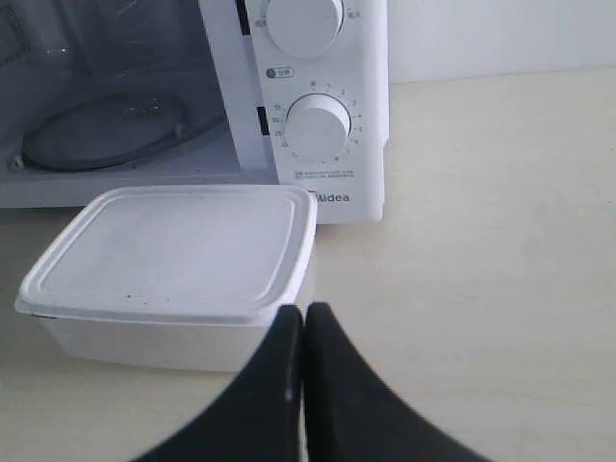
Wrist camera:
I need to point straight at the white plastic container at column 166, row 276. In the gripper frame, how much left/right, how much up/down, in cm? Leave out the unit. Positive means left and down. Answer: [8.7, 7.3]
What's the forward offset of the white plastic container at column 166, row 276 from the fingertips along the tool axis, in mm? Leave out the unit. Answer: 168
